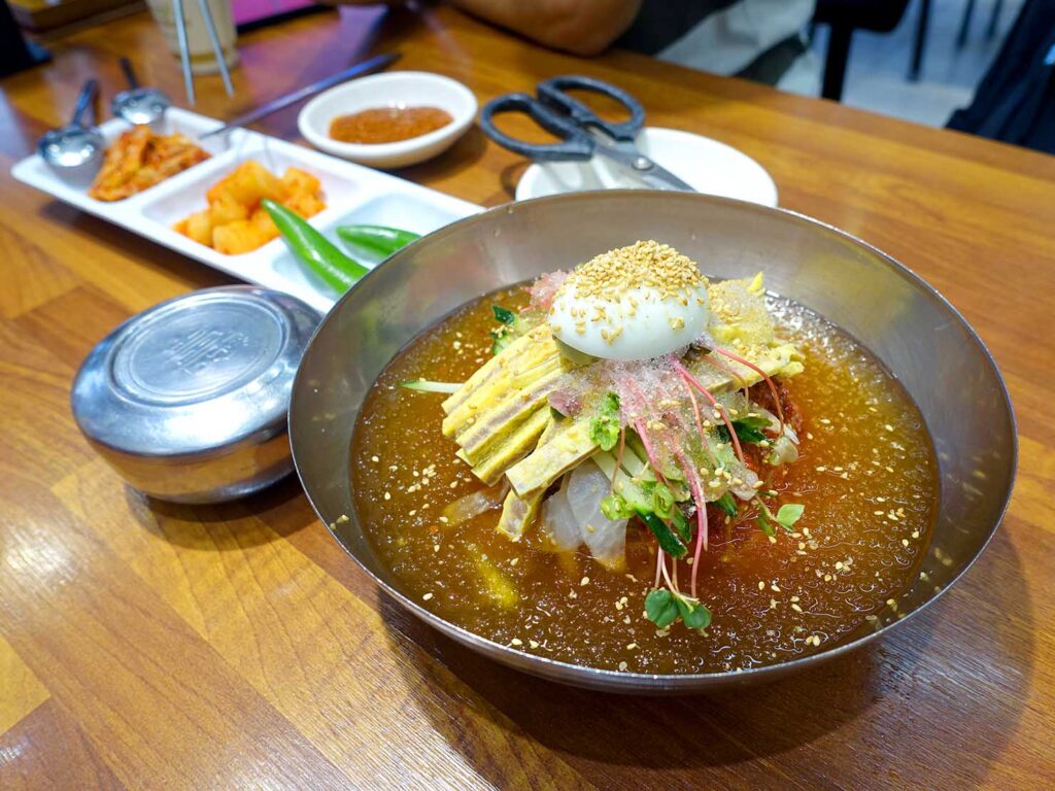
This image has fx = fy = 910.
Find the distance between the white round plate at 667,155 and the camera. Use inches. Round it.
Around 20 in.
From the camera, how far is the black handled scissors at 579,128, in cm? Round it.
Maybe 51 cm.
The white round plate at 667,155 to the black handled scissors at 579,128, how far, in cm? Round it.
Roughly 5 cm.
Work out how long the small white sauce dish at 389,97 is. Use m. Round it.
around 0.12 m
